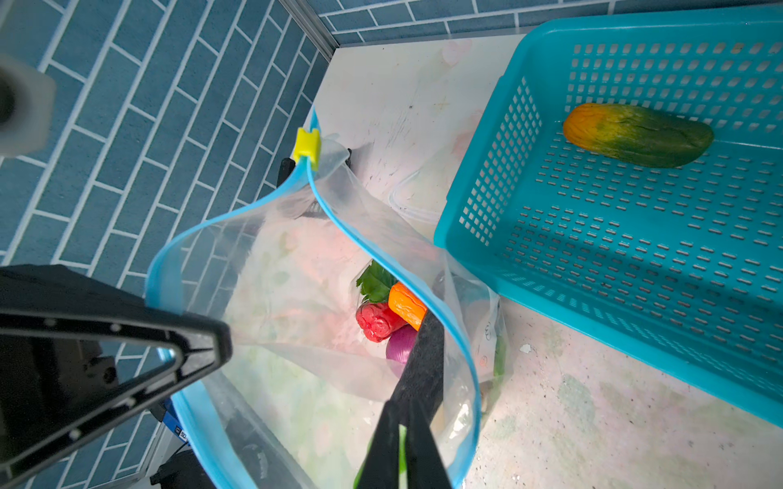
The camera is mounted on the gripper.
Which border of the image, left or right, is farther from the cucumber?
left
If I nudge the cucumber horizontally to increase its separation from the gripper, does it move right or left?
right
